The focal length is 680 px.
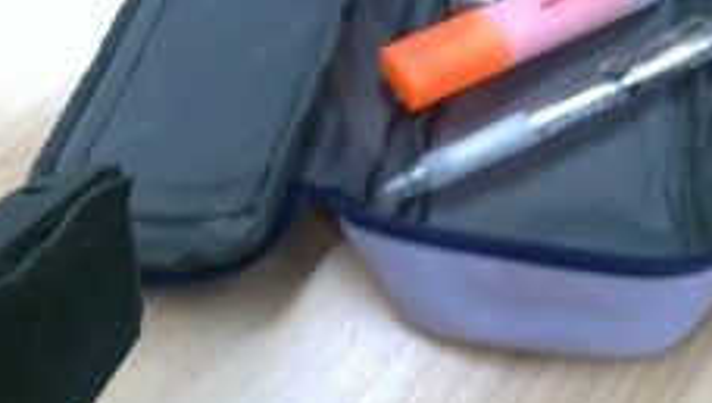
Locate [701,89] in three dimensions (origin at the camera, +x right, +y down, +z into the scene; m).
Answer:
(0.123, -0.040, 0.230)

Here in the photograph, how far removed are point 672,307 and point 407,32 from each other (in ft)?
0.470

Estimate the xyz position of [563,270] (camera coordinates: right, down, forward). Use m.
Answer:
(0.055, 0.018, 0.174)

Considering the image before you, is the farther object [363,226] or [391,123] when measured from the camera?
[391,123]

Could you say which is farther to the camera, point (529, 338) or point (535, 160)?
point (535, 160)

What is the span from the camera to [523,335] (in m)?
0.192

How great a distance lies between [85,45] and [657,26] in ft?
0.750

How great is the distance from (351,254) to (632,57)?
11.9cm

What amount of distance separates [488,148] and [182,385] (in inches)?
4.66

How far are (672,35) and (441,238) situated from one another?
4.84 inches

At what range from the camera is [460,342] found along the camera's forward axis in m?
0.206

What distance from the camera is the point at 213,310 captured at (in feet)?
0.723

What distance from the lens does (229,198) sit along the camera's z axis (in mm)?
205

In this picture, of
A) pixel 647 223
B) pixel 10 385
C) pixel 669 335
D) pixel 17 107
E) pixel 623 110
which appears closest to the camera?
pixel 10 385

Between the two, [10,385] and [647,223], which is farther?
[647,223]

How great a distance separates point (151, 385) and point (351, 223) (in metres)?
0.078

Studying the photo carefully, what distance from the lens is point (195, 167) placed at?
21.8 centimetres

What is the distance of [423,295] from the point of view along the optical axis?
0.197m

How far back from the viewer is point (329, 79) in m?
0.222

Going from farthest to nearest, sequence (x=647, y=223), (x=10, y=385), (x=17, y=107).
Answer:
(x=17, y=107)
(x=647, y=223)
(x=10, y=385)

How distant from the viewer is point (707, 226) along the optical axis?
201 millimetres

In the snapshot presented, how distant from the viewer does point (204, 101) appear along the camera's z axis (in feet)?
0.767

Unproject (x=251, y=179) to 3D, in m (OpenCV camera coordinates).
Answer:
(-0.030, -0.006, 0.206)
